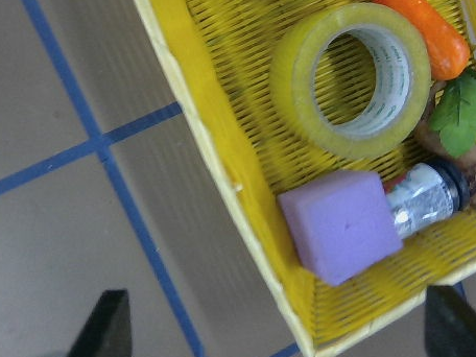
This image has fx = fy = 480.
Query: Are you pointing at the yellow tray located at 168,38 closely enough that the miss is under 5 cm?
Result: No.
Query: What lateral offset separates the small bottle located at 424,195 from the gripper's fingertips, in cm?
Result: right 12.2
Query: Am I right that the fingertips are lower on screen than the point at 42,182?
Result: Yes.
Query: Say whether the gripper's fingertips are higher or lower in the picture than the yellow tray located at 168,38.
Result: Lower.
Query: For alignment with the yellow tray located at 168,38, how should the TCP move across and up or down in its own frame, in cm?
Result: left 5.0 / up 9.4
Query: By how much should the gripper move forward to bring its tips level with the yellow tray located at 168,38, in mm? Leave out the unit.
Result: 108
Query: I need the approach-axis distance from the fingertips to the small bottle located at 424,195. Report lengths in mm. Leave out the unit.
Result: 189
